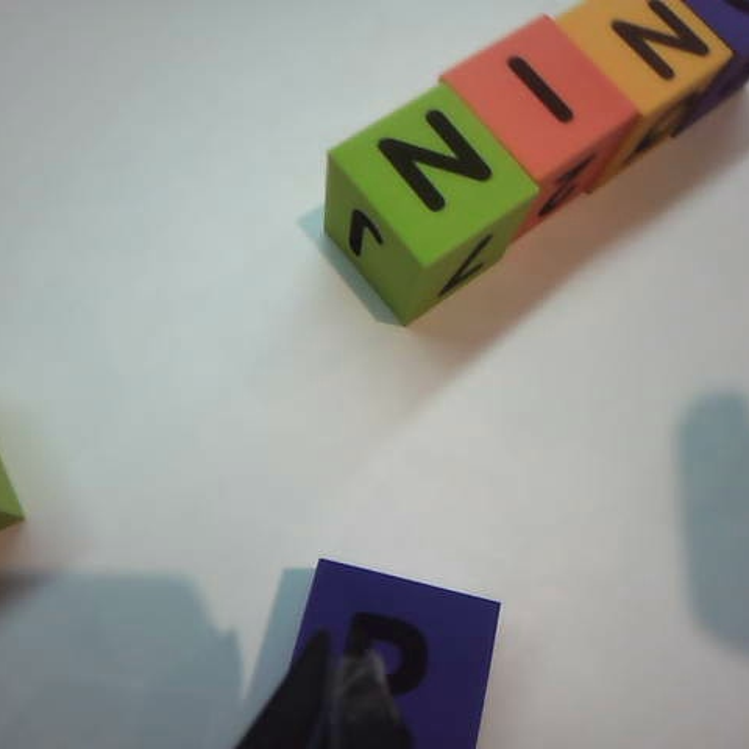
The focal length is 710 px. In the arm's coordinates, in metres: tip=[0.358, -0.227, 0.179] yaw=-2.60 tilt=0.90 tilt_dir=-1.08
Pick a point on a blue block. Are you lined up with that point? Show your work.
Blue block: pixel (443, 631)
Spot straight below the gripper: (346, 664)
Gap right in the image ≈ 0.026 m
Gap up in the image ≈ 0.008 m
Image right, in the arm's axes = (cos(yaw), sin(yaw)) = (cos(-2.60), sin(-2.60)) = (-0.857, -0.516)
Image up, in the arm's axes = (-sin(yaw), cos(yaw)) = (0.516, -0.857)
Move = gap right · image right + gap up · image up = 0.026 · (-0.857, -0.516) + 0.008 · (0.516, -0.857) = (-0.018, -0.020) m
Goal = tip + move = (0.358, -0.227) + (-0.018, -0.020) = (0.340, -0.247) m
Distance to move = √((-0.018)² + (-0.020)²) = 0.027 m
Lined up (within 0.02 m)? 0.027 ≥ 0.02, so no
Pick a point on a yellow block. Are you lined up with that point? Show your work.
Yellow block: pixel (654, 47)
Spot straight below the gripper: (346, 664)
Gap right in the image ≈ 0.102 m
Gap up in the image ≈ 0.210 m
Image right, in the arm's axes = (cos(yaw), sin(yaw)) = (cos(-2.60), sin(-2.60)) = (-0.857, -0.516)
Image up, in the arm's axes = (-sin(yaw), cos(yaw)) = (0.516, -0.857)
Move = gap right · image right + gap up · image up = 0.102 · (-0.857, -0.516) + 0.210 · (0.516, -0.857) = (0.021, -0.233) m
Goal = tip + move = (0.358, -0.227) + (0.021, -0.233) = (0.379, -0.460) m
Distance to move = √(0.021² + (-0.233)²) = 0.234 m
Lined up (within 0.02 m)? 0.234 ≥ 0.02, so no
